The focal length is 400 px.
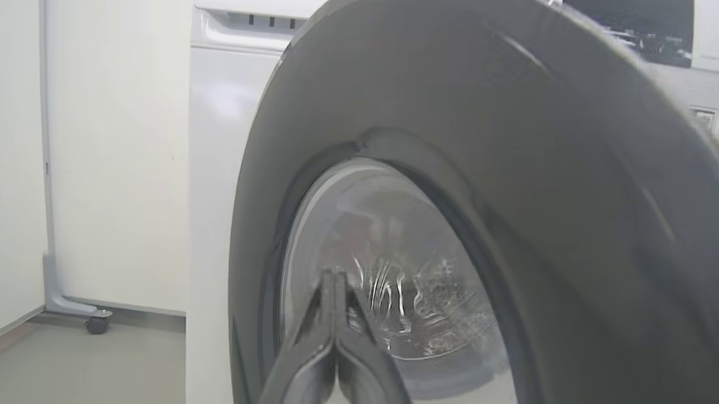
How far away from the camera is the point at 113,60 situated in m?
0.906

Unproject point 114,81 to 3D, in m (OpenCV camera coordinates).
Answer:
(-0.592, -0.293, 0.917)

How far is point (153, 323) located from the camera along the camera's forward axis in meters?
1.088

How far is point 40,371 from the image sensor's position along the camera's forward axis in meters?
0.847

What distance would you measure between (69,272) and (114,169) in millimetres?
332

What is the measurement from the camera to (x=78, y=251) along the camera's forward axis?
1.009 m

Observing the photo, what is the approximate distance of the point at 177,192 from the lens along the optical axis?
984 mm

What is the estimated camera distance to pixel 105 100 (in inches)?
36.44

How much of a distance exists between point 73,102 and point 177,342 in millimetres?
679

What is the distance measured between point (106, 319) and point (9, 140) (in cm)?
52.2

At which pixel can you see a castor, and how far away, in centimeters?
(95, 323), 102.3 centimeters

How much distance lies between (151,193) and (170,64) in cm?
32.2

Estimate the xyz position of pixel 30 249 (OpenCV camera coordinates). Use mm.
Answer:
(-850, 123, 946)

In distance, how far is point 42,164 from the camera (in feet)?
3.107

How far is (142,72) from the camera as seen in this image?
91.5cm
